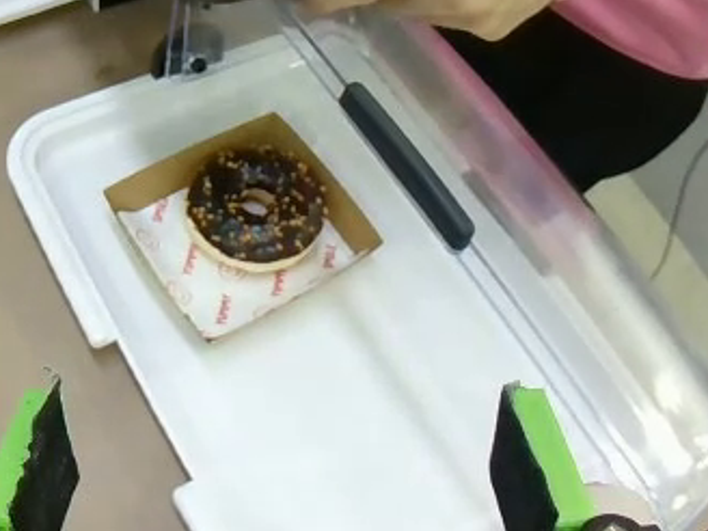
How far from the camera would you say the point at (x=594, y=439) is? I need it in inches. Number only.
20.6

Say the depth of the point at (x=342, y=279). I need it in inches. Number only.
20.9

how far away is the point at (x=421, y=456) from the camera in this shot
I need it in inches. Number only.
19.1

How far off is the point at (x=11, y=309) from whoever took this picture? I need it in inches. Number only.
18.6

